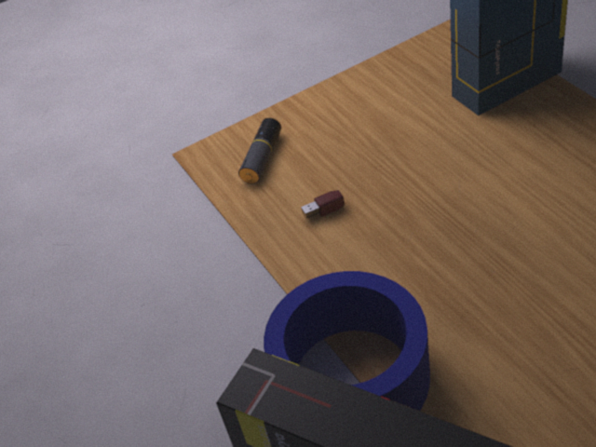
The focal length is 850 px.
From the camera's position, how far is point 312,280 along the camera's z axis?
553mm

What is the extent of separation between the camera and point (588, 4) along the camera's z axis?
0.816m

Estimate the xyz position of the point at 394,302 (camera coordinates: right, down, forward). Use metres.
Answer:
(0.061, 0.049, 0.531)

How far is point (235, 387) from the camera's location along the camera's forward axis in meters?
0.452

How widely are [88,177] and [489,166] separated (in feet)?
1.124

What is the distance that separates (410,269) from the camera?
2.004ft

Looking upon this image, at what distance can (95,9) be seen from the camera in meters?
0.945

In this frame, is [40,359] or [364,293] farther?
[40,359]

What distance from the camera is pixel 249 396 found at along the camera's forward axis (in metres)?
0.447

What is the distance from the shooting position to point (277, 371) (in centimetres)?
45.5

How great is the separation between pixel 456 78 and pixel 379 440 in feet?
1.288

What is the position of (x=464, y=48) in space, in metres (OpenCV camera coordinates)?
(0.136, -0.142, 0.689)

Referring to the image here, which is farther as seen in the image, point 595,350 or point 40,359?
point 40,359

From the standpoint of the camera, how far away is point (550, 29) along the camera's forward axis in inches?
27.66

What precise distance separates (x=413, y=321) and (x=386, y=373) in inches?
1.61

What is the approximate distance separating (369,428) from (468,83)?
0.375 m

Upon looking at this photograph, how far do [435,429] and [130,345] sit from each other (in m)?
0.264

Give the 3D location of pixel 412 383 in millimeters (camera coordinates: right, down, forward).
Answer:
(67, 94, 499)

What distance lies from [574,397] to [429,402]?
3.48 inches

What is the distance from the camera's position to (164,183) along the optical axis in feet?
2.364
